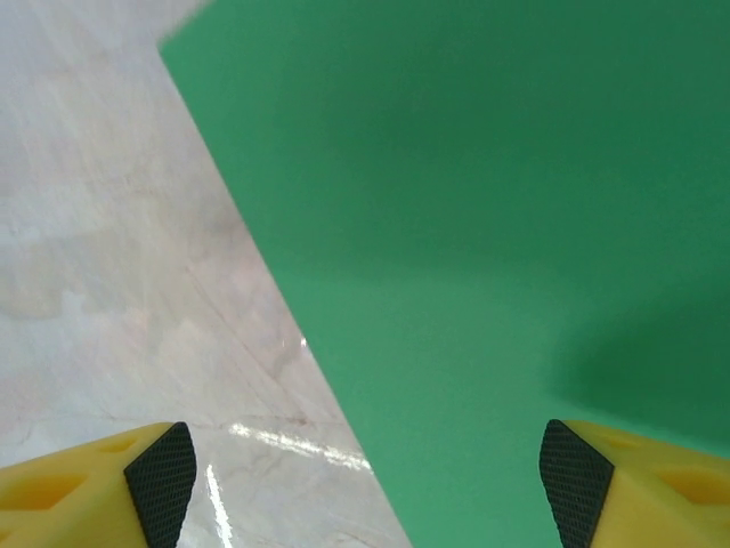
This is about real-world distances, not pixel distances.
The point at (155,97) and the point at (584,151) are 103 mm apart.
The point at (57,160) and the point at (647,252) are 162 mm apart.
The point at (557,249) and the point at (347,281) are 49 mm apart.
